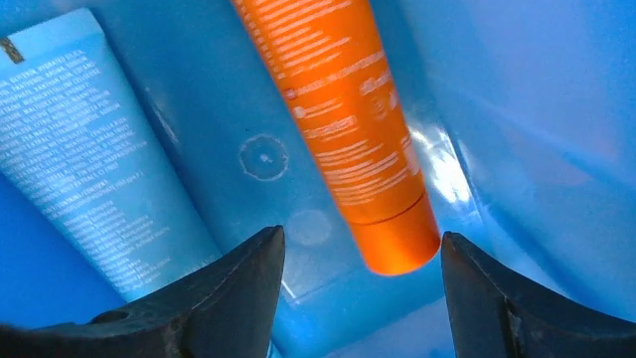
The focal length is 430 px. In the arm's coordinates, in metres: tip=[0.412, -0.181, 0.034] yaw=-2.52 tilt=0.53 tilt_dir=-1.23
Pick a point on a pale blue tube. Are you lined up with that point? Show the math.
Pale blue tube: at (74, 158)
Going straight down, the gripper lands at: (359, 237)
Gap right in the image ≈ -0.084 m
Gap up in the image ≈ 0.033 m
Image right, in the arm's axes = (cos(yaw), sin(yaw)) = (cos(-2.52), sin(-2.52)) = (-0.813, -0.582)
Image up, in the arm's axes = (-sin(yaw), cos(yaw)) = (0.582, -0.813)
Move = gap right * image right + gap up * image up = -0.084 * (-0.813, -0.582) + 0.033 * (0.582, -0.813) = (0.087, 0.022) m
Goal = tip + move = (0.412, -0.181) + (0.087, 0.022) = (0.499, -0.159) m
Length of the move = sqrt(0.087^2 + 0.022^2) = 0.090 m
Lined up (within 0.02 m)? 0.090 >= 0.02, so no
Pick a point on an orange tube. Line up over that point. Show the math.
Orange tube: at (342, 98)
Going straight down, the gripper lands at: (359, 237)
Gap right in the image ≈ -0.007 m
Gap up in the image ≈ 0.050 m
Image right, in the arm's axes = (cos(yaw), sin(yaw)) = (cos(-2.52), sin(-2.52)) = (-0.813, -0.582)
Image up, in the arm's axes = (-sin(yaw), cos(yaw)) = (0.582, -0.813)
Move = gap right * image right + gap up * image up = -0.007 * (-0.813, -0.582) + 0.050 * (0.582, -0.813) = (0.035, -0.037) m
Goal = tip + move = (0.412, -0.181) + (0.035, -0.037) = (0.447, -0.218) m
Length of the move = sqrt(0.035^2 + (-0.037)^2) = 0.051 m
Lined up already (within 0.02 m)? 0.051 >= 0.02, so no
